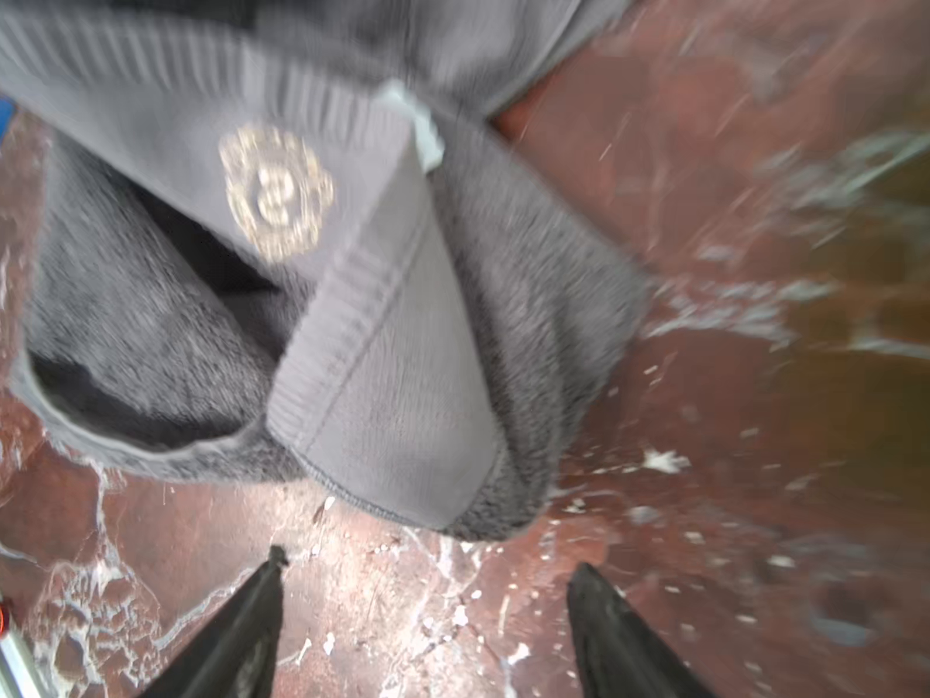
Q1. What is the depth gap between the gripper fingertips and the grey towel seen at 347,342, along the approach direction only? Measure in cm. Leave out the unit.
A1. 3.9

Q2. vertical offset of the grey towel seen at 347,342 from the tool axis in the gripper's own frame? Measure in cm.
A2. 4.0 up

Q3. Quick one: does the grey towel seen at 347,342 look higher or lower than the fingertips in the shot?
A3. higher

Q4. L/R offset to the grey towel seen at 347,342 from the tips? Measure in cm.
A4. 1.9 to the left

